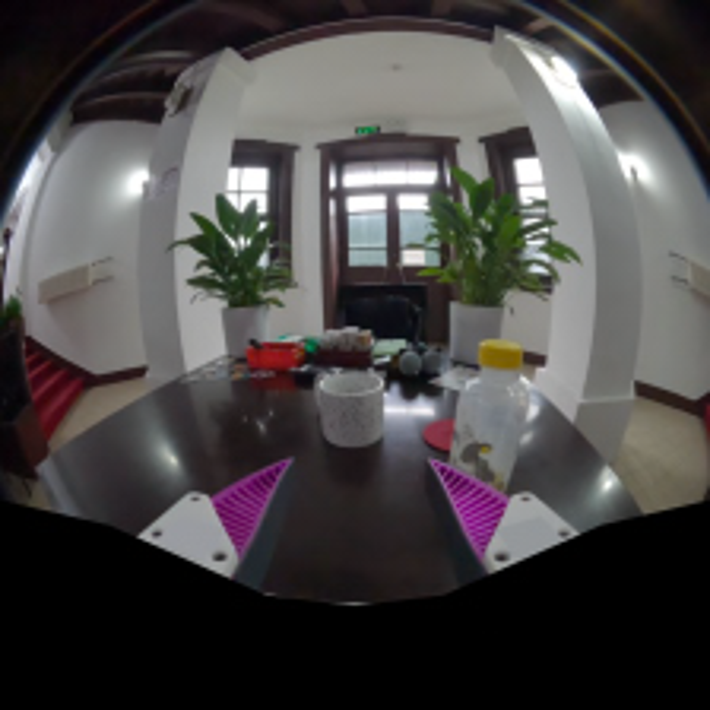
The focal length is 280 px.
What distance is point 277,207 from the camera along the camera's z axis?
10.594 feet

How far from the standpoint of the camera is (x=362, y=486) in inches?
11.12

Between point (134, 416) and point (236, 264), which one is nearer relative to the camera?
point (134, 416)

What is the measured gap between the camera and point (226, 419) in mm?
431

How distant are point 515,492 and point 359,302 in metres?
1.059

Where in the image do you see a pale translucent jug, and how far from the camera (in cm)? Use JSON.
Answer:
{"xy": [492, 419], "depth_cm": 19.8}

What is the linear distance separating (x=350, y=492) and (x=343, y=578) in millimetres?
112

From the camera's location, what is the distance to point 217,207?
2.245 ft

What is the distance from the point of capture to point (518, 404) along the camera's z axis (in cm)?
19.5

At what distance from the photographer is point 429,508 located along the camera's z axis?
0.790ft

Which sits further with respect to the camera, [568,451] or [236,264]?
[236,264]

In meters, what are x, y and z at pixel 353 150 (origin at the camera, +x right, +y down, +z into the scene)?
(-0.032, -2.742, 2.995)

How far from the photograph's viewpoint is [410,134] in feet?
8.816

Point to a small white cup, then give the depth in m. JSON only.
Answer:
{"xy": [350, 407], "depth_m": 0.343}

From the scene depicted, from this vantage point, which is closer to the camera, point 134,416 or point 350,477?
point 350,477

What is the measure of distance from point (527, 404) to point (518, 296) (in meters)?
3.211

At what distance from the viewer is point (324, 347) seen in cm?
75.3

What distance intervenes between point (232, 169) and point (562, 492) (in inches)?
158.07

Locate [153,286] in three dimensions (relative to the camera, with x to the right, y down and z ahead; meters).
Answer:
(-1.159, -0.386, 1.240)
